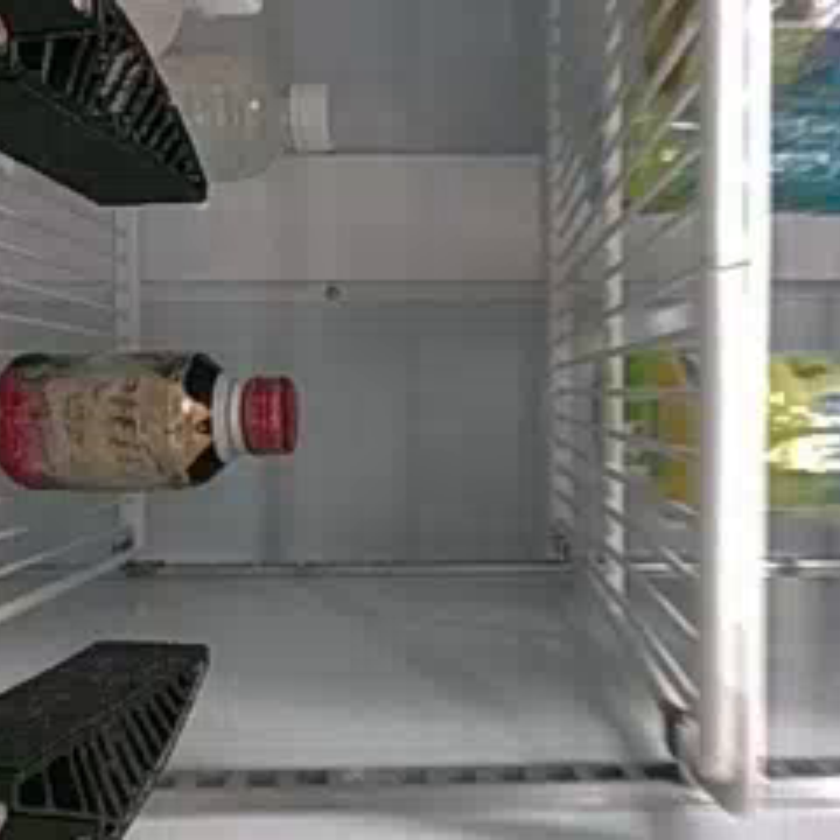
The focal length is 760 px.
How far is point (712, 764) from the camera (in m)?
0.18
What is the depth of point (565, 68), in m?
0.48
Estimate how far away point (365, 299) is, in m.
0.52
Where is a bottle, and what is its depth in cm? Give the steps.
Pixel: (113, 421)
Edges: (143, 355), (143, 488)
Apparent span = 488 - 355 = 133 px
Actual span ≈ 6.1 cm
Depth = focal length × actual span / apparent span = 760 × 6.1 / 133 = 34.9 cm
